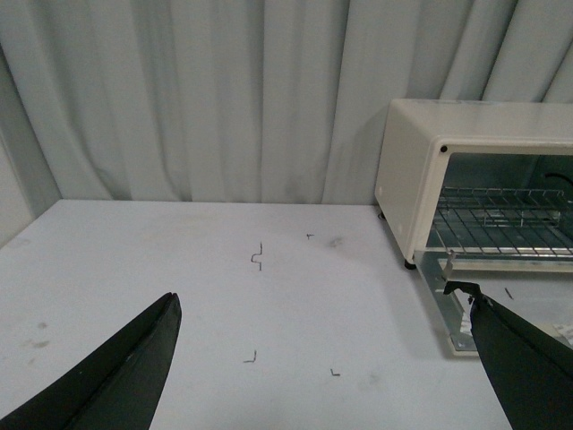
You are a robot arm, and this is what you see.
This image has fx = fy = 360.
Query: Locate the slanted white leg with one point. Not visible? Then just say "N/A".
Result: N/A
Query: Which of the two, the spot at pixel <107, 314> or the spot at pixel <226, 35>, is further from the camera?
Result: The spot at pixel <226, 35>
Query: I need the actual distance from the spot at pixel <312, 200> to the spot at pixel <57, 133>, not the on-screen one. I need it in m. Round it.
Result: 0.44 metres
